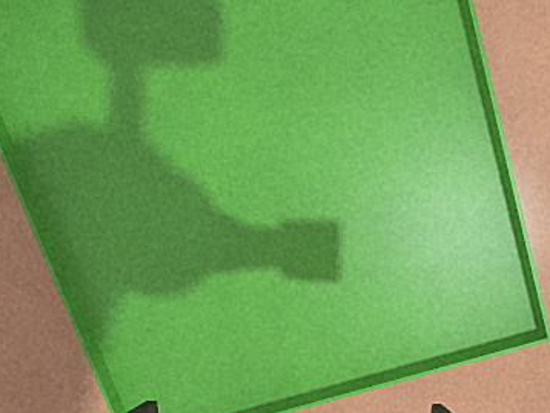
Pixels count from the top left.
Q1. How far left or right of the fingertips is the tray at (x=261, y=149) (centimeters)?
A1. Left: 2.3 centimeters

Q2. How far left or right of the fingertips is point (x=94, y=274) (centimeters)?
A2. Left: 11.3 centimeters

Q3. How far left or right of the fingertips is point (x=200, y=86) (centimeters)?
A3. Left: 5.2 centimeters

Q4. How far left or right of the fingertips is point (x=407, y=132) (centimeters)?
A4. Right: 4.9 centimeters

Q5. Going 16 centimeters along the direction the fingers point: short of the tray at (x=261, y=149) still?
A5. No

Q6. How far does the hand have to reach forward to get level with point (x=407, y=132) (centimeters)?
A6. 10.3 centimeters

